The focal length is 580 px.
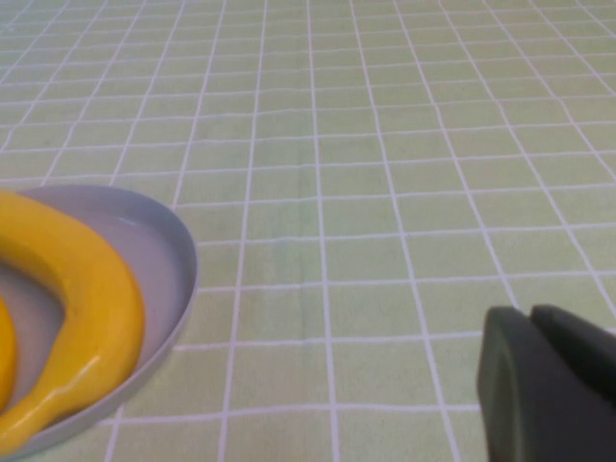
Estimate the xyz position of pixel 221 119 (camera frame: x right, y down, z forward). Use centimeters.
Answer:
(-7.0, -10.3, 48.8)

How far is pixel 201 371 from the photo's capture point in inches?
11.47

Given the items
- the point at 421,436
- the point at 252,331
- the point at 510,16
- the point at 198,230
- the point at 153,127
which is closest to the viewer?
the point at 421,436

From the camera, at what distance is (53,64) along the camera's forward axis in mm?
585

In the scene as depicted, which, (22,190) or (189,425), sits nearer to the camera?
(189,425)

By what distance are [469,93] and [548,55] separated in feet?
0.371

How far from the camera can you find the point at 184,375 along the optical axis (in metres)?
0.290

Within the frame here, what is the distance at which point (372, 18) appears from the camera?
64.7 cm

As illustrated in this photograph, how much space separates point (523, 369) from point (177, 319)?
248mm

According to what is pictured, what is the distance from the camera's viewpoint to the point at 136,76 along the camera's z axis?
0.557 meters

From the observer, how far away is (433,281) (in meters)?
0.333

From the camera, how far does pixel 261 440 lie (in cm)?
26.1

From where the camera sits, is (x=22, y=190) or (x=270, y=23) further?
(x=270, y=23)

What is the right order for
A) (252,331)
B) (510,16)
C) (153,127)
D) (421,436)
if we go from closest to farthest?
(421,436)
(252,331)
(153,127)
(510,16)

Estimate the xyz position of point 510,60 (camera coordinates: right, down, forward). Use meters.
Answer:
(0.191, -0.172, 0.551)

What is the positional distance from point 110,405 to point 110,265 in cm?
6.9

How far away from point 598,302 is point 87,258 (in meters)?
0.270

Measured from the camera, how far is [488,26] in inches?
24.17

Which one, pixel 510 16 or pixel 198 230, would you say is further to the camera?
pixel 510 16

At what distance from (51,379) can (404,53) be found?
0.453 meters

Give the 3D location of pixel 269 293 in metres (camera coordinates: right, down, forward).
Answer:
(-0.021, 0.028, 0.331)

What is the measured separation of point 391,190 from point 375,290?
98mm

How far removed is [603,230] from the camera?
361mm
